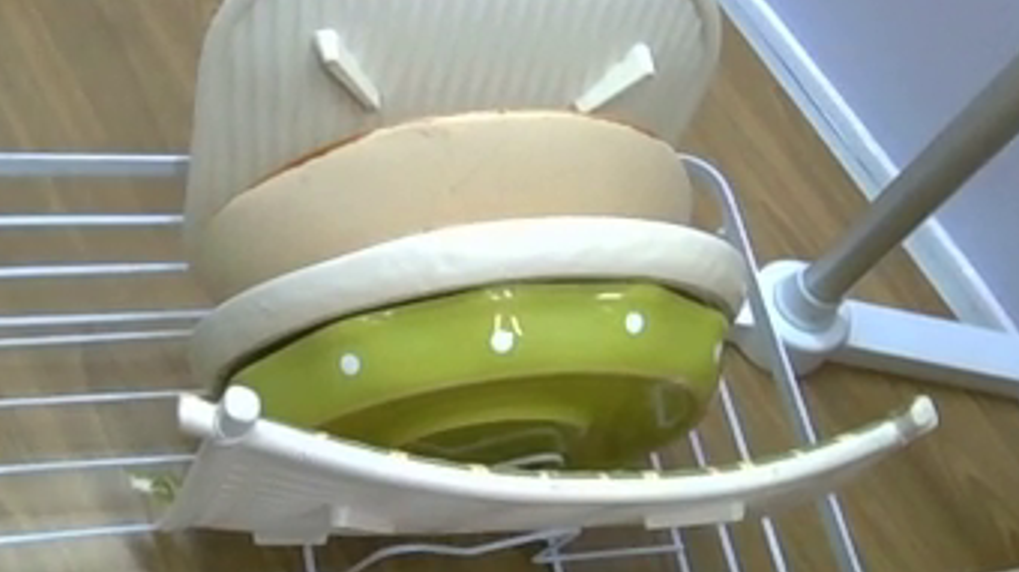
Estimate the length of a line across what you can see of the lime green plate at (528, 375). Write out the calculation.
Actual span ≈ 16.7 cm
Edges: (232, 375), (717, 375)
Apparent span = 717 − 232 = 485 px
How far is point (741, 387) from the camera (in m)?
0.61
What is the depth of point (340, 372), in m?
0.37
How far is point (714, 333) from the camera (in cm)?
40.4
